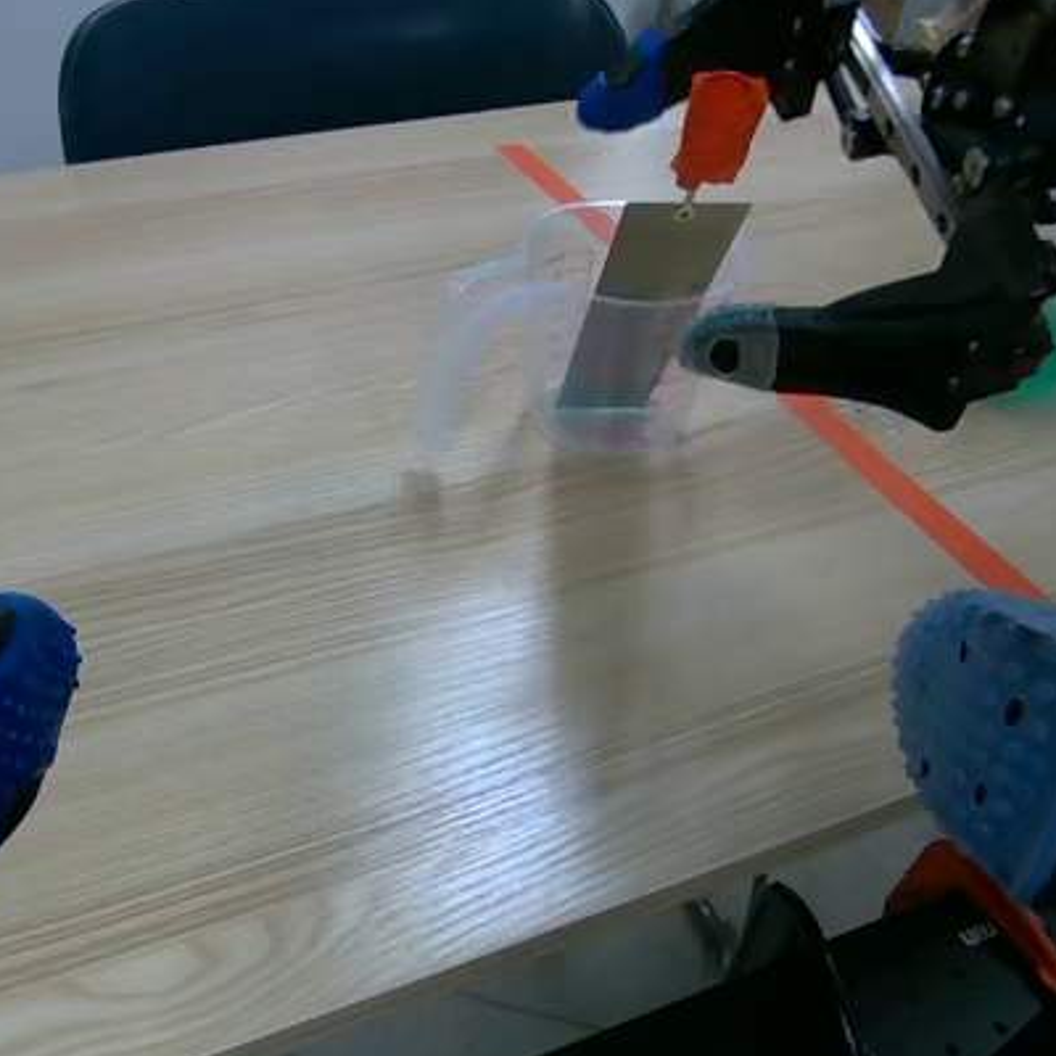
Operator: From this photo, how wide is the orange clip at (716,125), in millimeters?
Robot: 22 mm.
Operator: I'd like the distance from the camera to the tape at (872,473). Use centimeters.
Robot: 46.3 cm.
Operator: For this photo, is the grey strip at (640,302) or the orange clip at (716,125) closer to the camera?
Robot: The orange clip.
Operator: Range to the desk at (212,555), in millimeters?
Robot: 417 mm.
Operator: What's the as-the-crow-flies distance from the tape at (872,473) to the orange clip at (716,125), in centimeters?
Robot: 20.9 cm.
